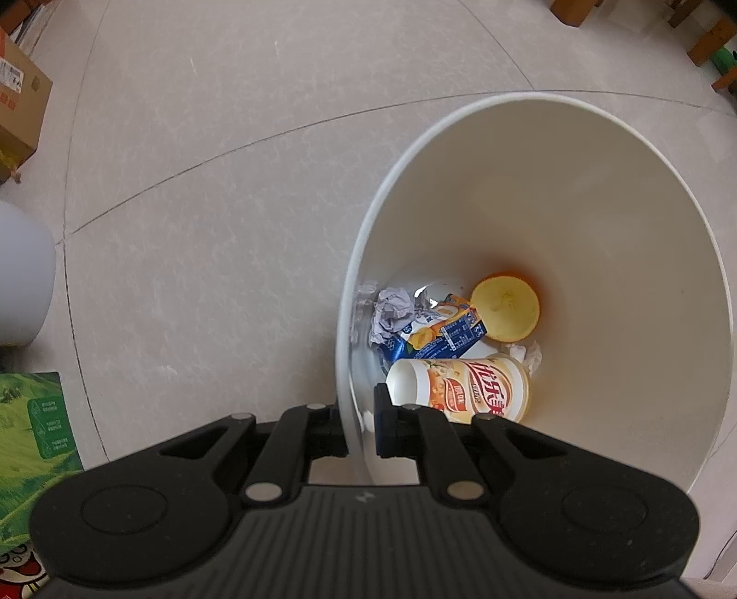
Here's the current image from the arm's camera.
How far does the yellow lid at pixel (505, 302) lie from the point of view of this shot (cm)? Answer: approximately 32.7 centimetres
Can you measure the crumpled paper at pixel (392, 309) to the yellow lid at pixel (505, 302) (cm)? Answer: approximately 11.4 centimetres
Okay, the crumpled paper at pixel (392, 309) versus the milk-tea bottle at pixel (461, 392): which one's closer to the camera? Answer: the milk-tea bottle
closer to camera: the spot at pixel (262, 328) or the white waste bin at pixel (645, 286)? Answer: the white waste bin at pixel (645, 286)
Check if the pale tiled floor at pixel (207, 184) is closer to camera than the spot at pixel (166, 470). Answer: no
How far away from the viewer does the blue snack wrapper at pixel (442, 337) sit (cm)? Answer: approximately 33.0 centimetres
Depth reading at the spot at pixel (263, 73) (cm)? Answer: approximately 40.4 centimetres
